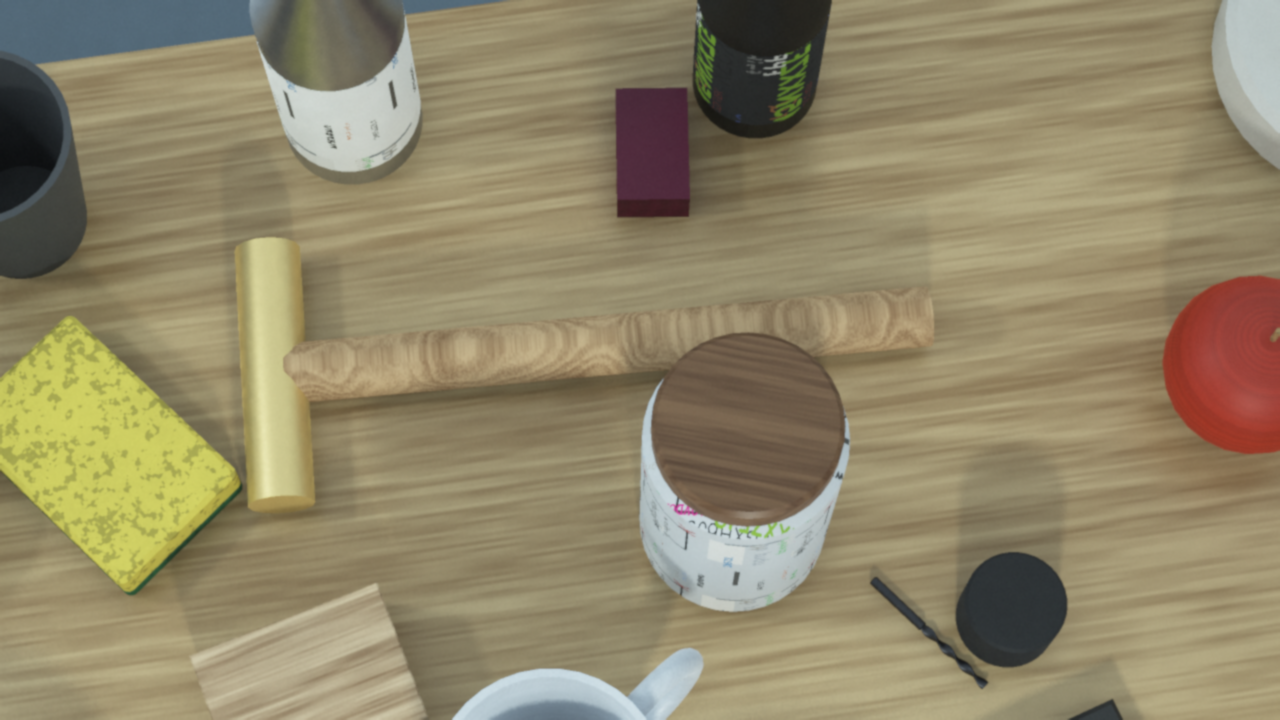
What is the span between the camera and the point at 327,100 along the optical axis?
1.03 m

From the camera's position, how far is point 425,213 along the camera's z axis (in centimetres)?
111.0

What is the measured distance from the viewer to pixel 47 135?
1078 mm

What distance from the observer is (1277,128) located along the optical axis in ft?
3.58

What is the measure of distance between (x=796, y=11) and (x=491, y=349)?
7.24 inches

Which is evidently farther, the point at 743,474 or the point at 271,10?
the point at 271,10

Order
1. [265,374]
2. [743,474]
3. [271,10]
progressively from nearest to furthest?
1. [743,474]
2. [271,10]
3. [265,374]

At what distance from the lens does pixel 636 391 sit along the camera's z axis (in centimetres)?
108.7

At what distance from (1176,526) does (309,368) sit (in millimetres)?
358

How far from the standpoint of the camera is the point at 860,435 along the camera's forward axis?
3.548 feet

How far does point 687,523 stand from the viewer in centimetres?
94.5

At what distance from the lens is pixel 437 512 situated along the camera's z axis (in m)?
1.07

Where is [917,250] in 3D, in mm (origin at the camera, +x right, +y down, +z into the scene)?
(117, -46, 1107)

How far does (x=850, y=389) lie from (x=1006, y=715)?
0.15 metres

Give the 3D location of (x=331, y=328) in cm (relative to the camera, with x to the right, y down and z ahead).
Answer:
(-12.8, -1.3, 109.4)

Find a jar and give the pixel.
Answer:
(741, 470)

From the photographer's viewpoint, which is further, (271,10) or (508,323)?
(508,323)

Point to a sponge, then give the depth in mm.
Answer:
[107,456], 1051 mm

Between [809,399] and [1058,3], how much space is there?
294 mm
